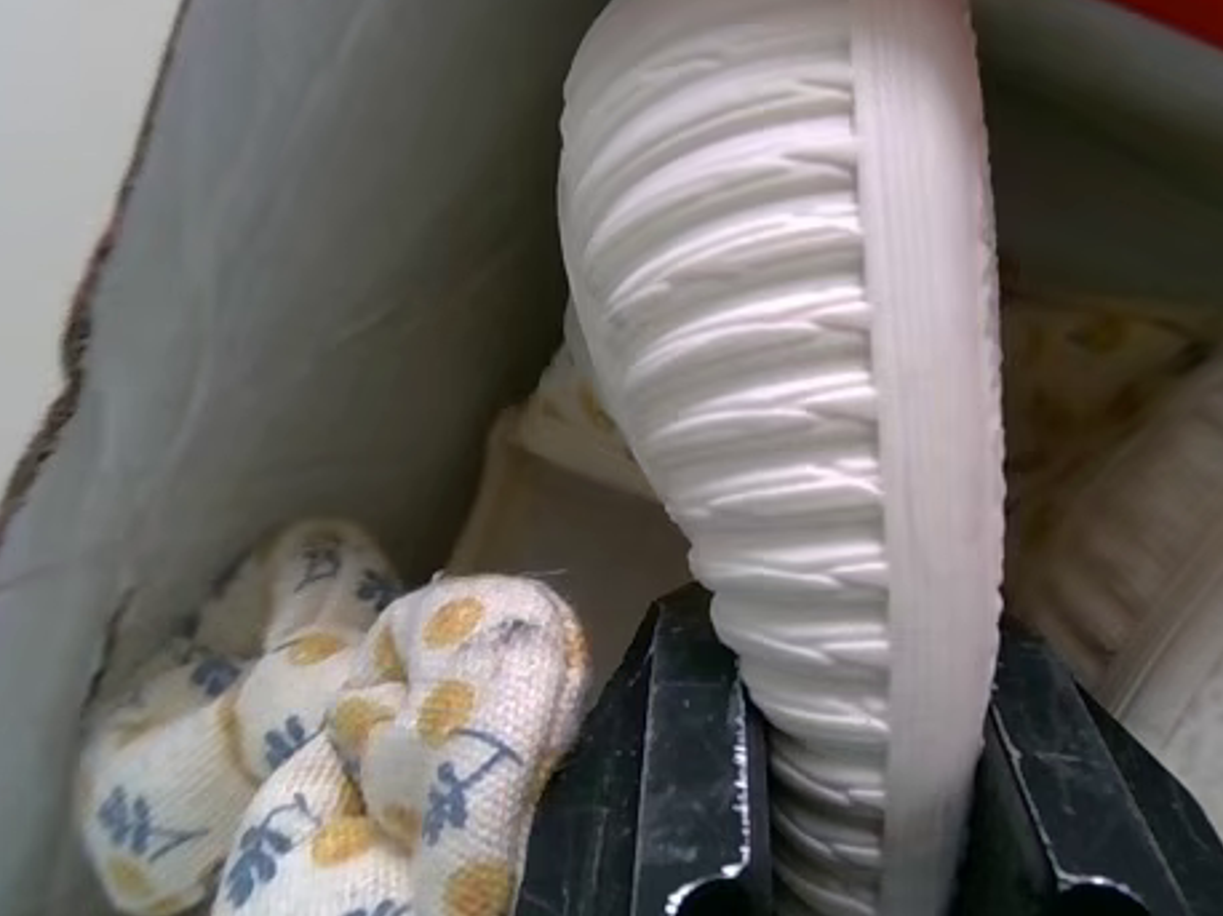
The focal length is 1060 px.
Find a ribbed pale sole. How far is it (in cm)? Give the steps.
Position in the image: (778, 231)
Edge pixels: (657, 491), (1001, 461)
Size in the image = √((1001 − 657)² + (491 − 461)²) = 345 px
True size ≈ 2.2 cm
Distance = focal length × true size / size in the image = 1060 × 2.2 / 345 = 6.8 cm
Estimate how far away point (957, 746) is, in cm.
6.7
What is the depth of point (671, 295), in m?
0.07
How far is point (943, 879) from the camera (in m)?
0.07
